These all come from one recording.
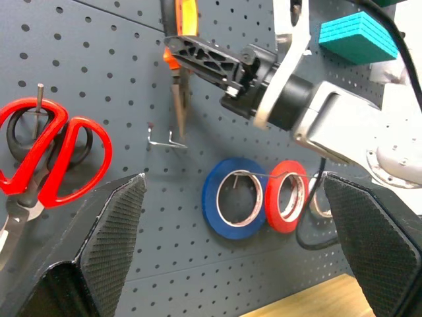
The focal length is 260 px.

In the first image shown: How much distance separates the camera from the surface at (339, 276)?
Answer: about 22 in
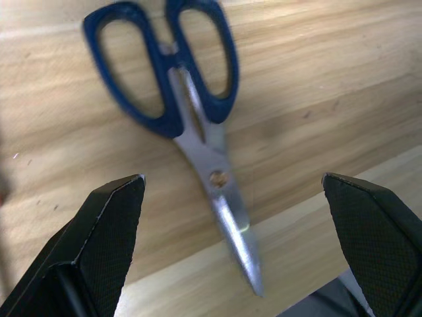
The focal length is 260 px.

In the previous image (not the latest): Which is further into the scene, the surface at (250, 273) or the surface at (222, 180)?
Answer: the surface at (250, 273)
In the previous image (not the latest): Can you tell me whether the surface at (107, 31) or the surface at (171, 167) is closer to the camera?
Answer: the surface at (107, 31)
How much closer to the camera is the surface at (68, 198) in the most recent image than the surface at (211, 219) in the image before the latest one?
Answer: 9 in
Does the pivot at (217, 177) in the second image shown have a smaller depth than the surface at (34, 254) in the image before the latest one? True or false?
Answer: true
